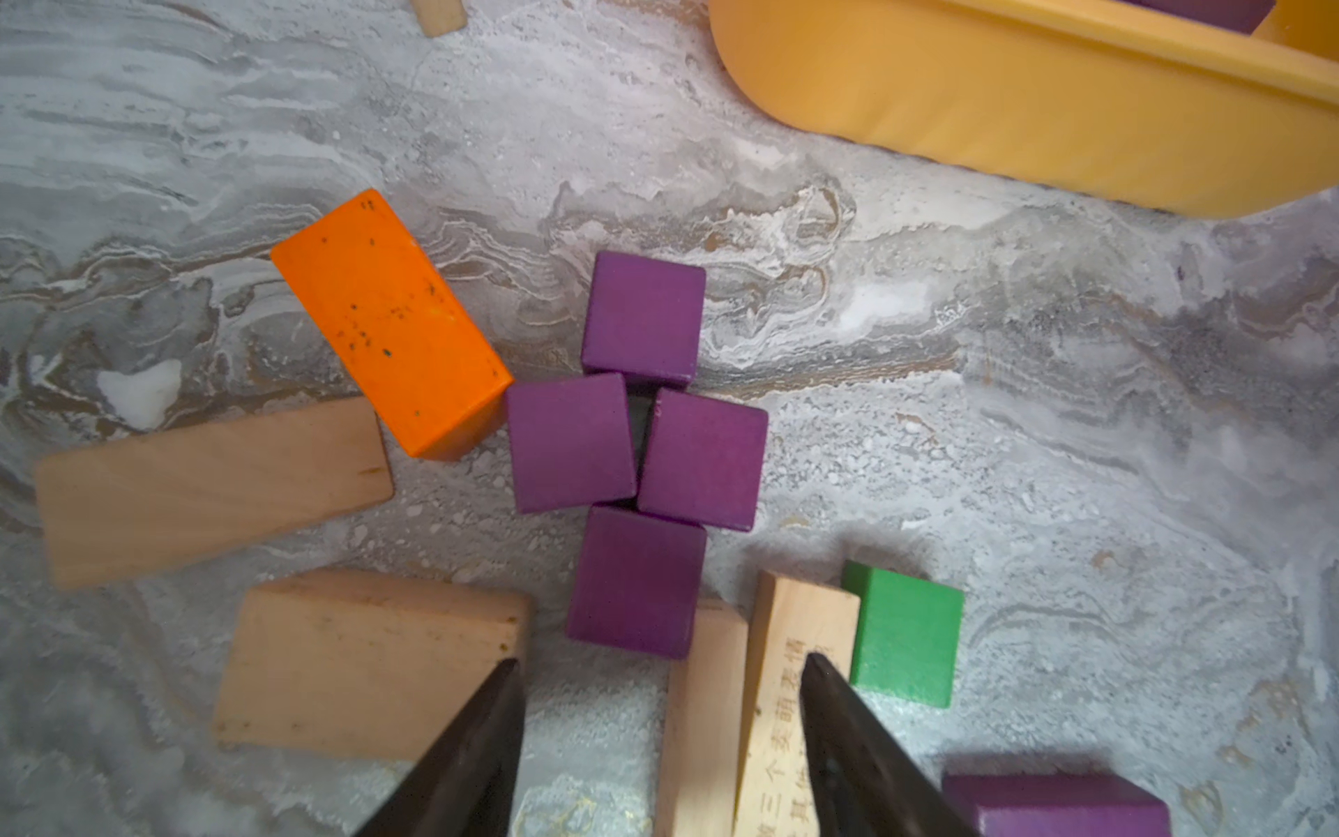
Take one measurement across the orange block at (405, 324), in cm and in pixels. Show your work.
Real size ≈ 3.0 cm
Edges: (346, 367), (452, 291)
Size in pixels = sqrt((452 - 346)^2 + (367 - 291)^2) = 130 px
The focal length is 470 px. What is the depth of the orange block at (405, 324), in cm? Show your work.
Depth = focal length * real size / size in pixels = 470 * 3.0 / 130 = 10.8 cm
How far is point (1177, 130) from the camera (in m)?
0.129
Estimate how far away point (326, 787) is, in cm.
12.4
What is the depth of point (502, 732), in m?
0.082
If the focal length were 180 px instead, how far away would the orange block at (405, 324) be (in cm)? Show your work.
Depth = focal length * real size / size in pixels = 180 * 3.0 / 130 = 4.2 cm
